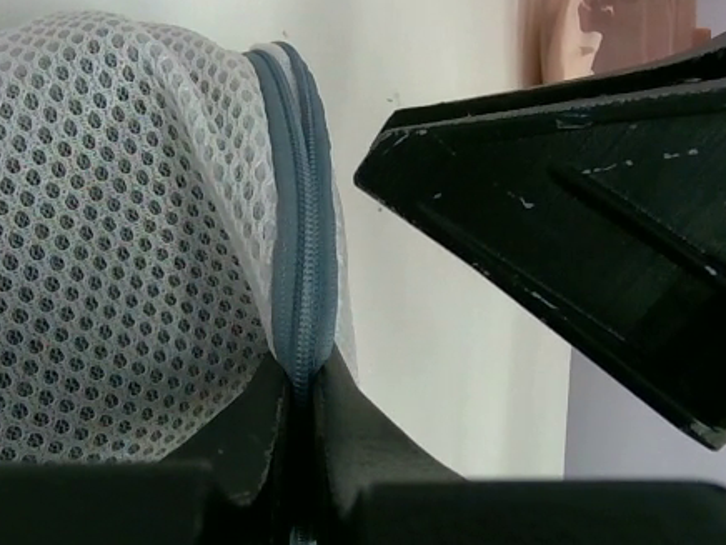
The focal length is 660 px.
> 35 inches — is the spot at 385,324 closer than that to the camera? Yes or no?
Yes.
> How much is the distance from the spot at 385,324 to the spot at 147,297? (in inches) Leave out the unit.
9.7
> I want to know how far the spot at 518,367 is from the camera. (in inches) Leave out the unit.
23.4
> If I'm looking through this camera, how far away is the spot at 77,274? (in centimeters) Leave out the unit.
13.4
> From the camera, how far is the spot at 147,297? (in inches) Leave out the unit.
5.4
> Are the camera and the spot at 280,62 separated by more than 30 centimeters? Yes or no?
No.
